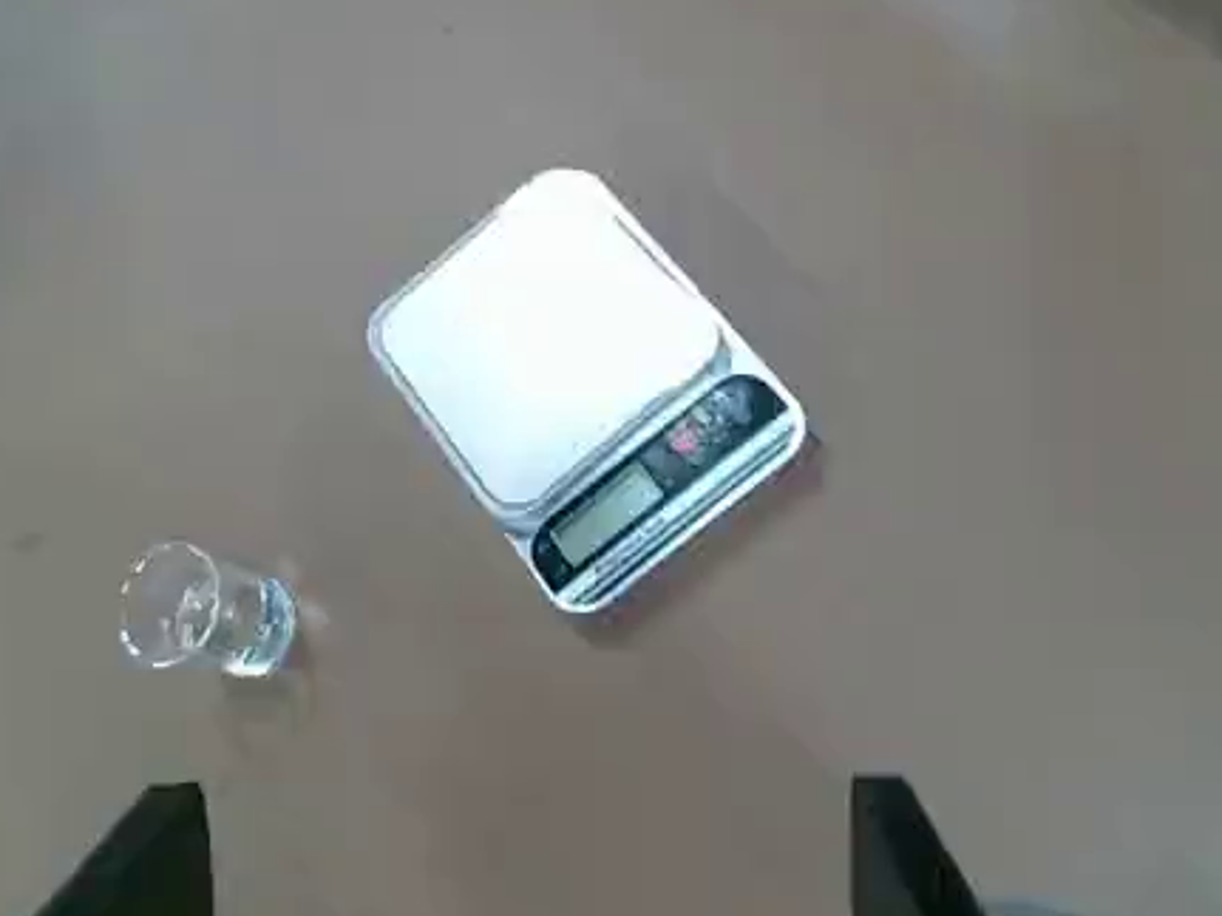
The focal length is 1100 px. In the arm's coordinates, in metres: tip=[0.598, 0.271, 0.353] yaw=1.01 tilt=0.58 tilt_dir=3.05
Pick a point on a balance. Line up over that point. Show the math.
Balance: at (585, 389)
Going straight down, the gripper lands at: (823, 831)
Offset right in the image ≈ -0.091 m
Offset up in the image ≈ 0.199 m
Image right, in the arm's axes = (cos(yaw), sin(yaw)) = (cos(1.01), sin(1.01)) = (0.532, 0.847)
Image up, in the arm's axes = (-sin(yaw), cos(yaw)) = (-0.847, 0.532)
Move = offset right × image right + offset up × image up = -0.091 × (0.532, 0.847) + 0.199 × (-0.847, 0.532) = (-0.217, 0.029) m
New position = tip + move = (0.598, 0.271) + (-0.217, 0.029) = (0.381, 0.300) m
Length of the move = √((-0.217)² + 0.029²) = 0.219 m
Lined up already (within 0.02 m)? 0.219 ≥ 0.02, so no
